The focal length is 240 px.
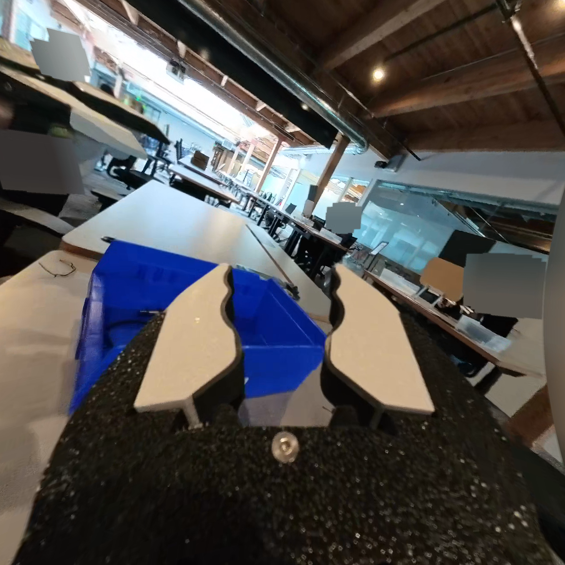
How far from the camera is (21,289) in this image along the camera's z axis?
1.006ft

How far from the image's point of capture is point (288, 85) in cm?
404.5

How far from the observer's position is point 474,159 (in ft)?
12.820

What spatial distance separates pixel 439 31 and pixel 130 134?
13.887 ft

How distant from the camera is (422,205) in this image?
4643 mm

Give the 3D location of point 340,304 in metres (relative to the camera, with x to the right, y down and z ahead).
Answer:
(0.024, 0.009, 0.097)

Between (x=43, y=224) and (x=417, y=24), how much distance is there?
168.55 inches

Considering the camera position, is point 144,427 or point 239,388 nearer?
point 144,427

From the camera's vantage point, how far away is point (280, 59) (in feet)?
12.479

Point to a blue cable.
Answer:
[120,322]

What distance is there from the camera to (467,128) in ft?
13.308

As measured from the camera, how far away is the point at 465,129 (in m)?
4.083

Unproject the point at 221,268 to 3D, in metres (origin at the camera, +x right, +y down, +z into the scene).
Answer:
(-0.030, -0.007, 0.119)

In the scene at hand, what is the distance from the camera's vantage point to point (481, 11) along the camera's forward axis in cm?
234.5

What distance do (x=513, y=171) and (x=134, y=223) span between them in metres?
4.831

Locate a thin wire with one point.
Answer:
[64, 275]

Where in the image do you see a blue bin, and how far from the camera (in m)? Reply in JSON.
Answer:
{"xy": [275, 330], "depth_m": 0.451}

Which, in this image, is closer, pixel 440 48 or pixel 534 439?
pixel 534 439

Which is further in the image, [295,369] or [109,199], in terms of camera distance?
[109,199]

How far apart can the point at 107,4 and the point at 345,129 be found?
5.078 meters
